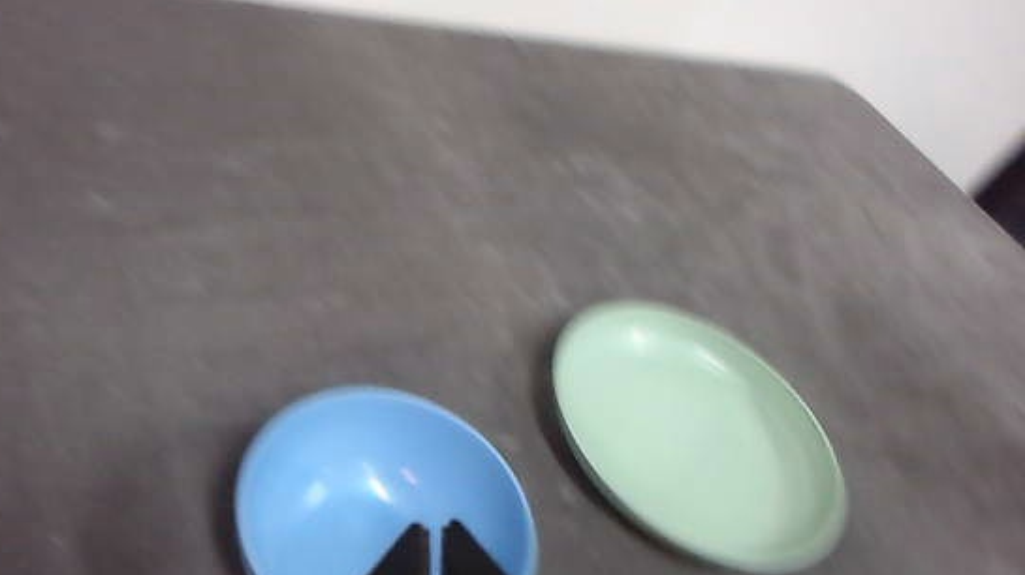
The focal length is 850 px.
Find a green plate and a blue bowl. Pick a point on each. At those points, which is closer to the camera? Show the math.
Green plate: pixel (700, 444), depth: about 55.4 cm
Blue bowl: pixel (354, 465), depth: about 42.3 cm
Depths: 42.3 < 55.4
Answer: blue bowl
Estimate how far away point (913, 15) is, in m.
1.063
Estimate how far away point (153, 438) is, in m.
0.418
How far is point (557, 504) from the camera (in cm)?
48.3
